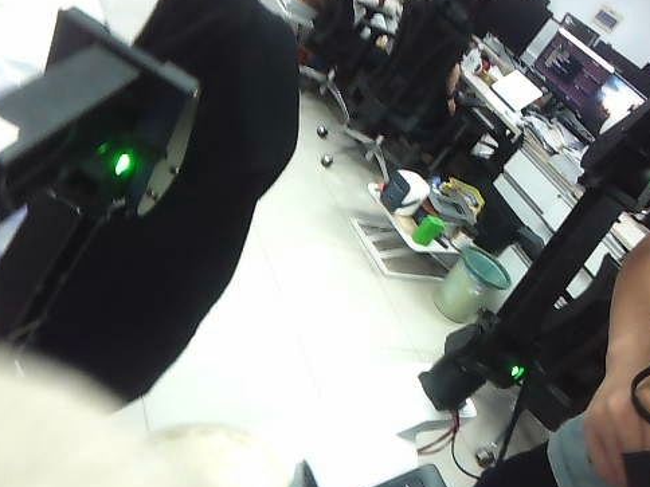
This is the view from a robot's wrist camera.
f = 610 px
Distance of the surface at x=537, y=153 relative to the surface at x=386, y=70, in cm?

~97.4 cm

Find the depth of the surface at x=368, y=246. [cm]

~280.0 cm

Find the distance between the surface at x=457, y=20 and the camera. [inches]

~116.1 in

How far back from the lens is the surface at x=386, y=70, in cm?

~326.6 cm

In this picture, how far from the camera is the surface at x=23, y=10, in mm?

~635 mm

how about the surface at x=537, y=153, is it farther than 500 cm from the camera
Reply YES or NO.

NO

